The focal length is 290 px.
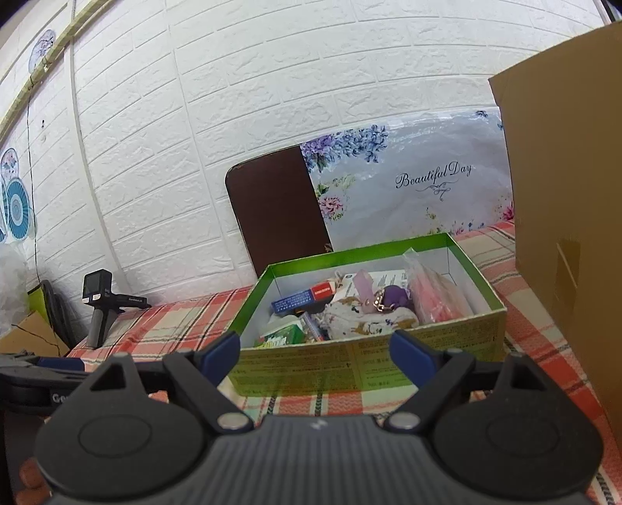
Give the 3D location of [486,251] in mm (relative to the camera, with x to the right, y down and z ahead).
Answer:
(285, -31, 431)

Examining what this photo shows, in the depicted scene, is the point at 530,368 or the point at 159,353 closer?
the point at 530,368

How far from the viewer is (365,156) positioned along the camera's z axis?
50.9 centimetres

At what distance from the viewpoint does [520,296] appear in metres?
0.30

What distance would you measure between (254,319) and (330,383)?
143 millimetres

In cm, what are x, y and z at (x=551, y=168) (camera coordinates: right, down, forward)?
(22.2, -9.6, 19.6)

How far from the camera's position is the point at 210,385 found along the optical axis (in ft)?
0.23

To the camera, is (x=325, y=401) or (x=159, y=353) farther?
(x=159, y=353)

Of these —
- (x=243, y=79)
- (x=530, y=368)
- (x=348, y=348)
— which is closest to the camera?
(x=530, y=368)

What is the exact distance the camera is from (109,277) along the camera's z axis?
541 millimetres

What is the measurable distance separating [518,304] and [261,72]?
0.59 metres

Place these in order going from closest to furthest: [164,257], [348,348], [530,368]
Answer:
[530,368]
[348,348]
[164,257]

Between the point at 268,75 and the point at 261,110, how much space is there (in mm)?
78

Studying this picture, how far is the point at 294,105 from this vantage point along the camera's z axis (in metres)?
0.50

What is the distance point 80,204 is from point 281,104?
583 millimetres

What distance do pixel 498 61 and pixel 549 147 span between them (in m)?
0.48

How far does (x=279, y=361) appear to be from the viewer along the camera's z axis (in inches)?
10.00

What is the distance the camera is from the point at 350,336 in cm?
26.7

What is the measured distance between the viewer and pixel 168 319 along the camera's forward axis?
0.53 m

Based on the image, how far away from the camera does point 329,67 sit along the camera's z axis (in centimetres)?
46.7

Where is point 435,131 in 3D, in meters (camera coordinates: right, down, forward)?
(0.230, -0.270, 0.485)

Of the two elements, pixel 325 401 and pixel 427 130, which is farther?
pixel 427 130

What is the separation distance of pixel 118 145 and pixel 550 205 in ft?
2.62
